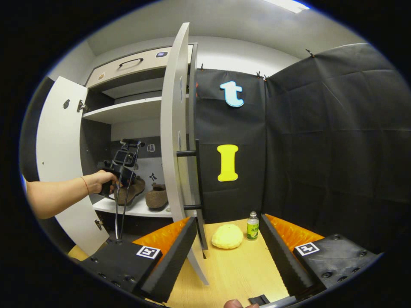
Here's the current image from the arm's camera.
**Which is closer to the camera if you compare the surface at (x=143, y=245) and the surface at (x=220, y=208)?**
the surface at (x=143, y=245)

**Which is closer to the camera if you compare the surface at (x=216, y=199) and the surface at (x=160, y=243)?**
the surface at (x=160, y=243)

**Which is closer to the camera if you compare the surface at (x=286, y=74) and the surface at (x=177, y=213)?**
the surface at (x=177, y=213)

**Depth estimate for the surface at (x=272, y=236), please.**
8 cm

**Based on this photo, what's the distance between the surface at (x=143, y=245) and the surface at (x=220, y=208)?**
110 cm

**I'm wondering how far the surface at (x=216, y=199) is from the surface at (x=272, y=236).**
103 cm

